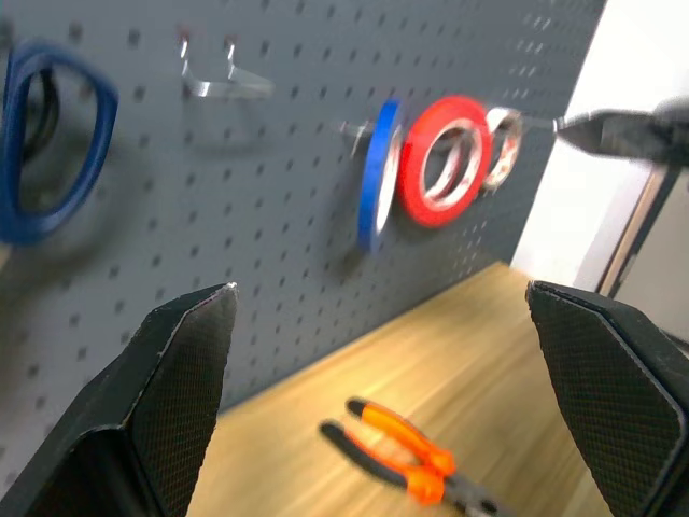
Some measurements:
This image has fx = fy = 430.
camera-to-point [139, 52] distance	0.210 m
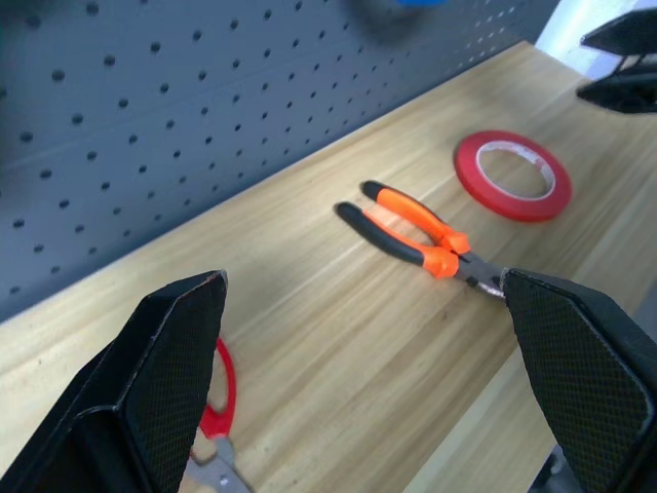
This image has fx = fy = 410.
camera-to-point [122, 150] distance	0.261 m
